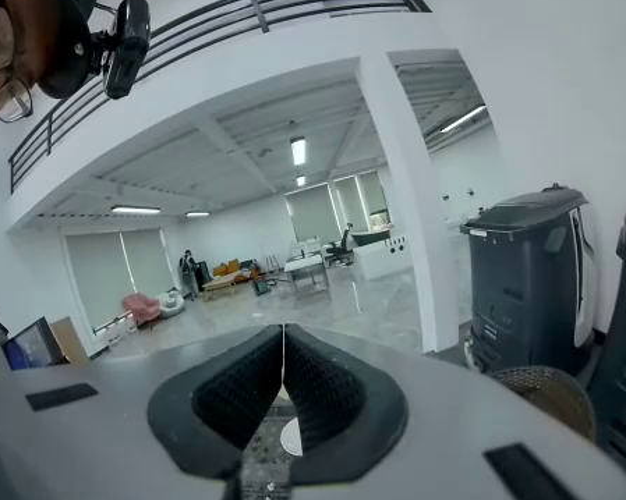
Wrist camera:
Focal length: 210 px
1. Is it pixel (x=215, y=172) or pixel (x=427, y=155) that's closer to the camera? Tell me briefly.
Should be pixel (x=427, y=155).
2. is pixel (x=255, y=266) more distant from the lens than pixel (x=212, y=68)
yes
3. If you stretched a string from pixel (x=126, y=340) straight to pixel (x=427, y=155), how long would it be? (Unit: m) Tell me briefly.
Estimated: 5.68 meters.
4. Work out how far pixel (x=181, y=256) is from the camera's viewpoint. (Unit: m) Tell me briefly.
Depth: 5.49 meters.
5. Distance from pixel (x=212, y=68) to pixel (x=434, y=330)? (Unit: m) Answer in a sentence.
My estimate is 2.66 meters.
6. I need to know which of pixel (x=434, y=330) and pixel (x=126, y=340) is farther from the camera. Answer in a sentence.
Pixel (x=126, y=340) sits farther back.
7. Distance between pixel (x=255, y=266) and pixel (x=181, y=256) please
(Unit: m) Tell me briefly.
Close to 2.27 meters.
